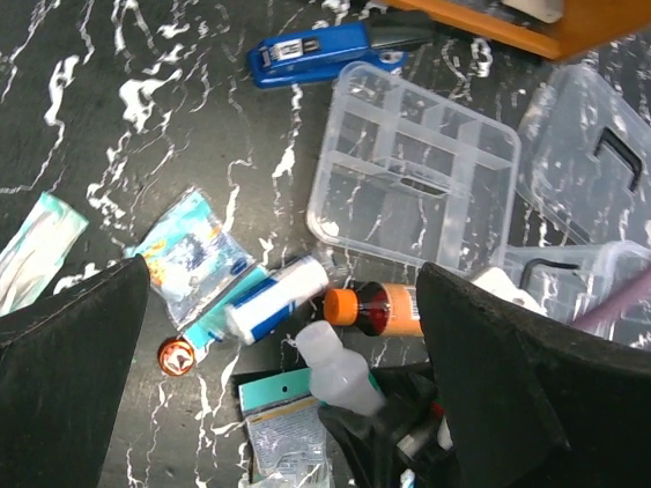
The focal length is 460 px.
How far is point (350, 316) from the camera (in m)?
0.351
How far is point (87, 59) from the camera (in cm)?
32.8
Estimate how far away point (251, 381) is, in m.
0.357
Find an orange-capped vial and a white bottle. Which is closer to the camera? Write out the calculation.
Orange-capped vial: pixel (382, 309), depth ≈ 35.5 cm
White bottle: pixel (338, 383), depth ≈ 31.6 cm
Compare the depths: 31.6 < 35.5
Closer: white bottle
